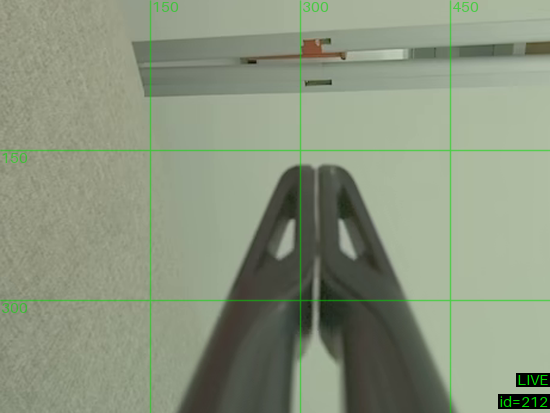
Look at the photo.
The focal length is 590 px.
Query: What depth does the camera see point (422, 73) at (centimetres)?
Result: 73.1 centimeters
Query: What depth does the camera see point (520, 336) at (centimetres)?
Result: 104.4 centimeters
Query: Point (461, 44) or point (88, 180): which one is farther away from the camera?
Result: Point (461, 44)
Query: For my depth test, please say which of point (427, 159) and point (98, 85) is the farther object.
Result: Point (427, 159)
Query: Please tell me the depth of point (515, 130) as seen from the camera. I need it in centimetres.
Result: 77.9 centimeters
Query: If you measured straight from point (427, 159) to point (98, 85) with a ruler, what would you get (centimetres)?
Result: 56.6 centimeters
